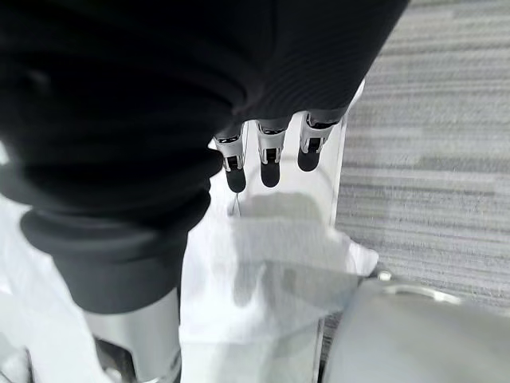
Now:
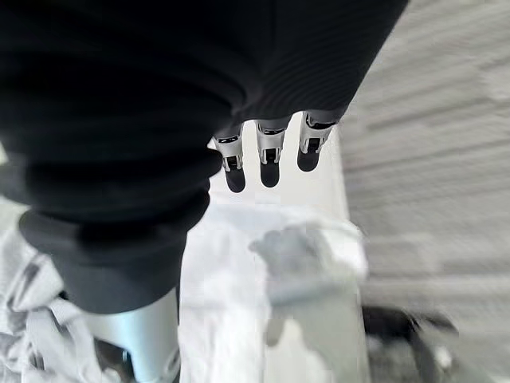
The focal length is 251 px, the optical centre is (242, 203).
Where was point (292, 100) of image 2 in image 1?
on the gripper
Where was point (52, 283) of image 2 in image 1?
hidden
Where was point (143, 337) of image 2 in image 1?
on the gripper
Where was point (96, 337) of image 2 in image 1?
on the gripper
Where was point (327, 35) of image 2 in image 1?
on the gripper
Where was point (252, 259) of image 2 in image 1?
hidden
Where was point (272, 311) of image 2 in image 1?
hidden
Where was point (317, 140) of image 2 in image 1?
on the gripper
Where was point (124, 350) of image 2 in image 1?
on the gripper
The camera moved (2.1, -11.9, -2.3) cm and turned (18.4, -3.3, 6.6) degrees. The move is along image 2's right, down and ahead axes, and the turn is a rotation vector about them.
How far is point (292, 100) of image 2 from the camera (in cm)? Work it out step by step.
Match in image 1: it moves with the camera, so can't triangulate
Depth ≈ 8.4 cm
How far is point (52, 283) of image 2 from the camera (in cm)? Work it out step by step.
Match in image 1: hidden, so can't triangulate
Depth ≈ 35.4 cm
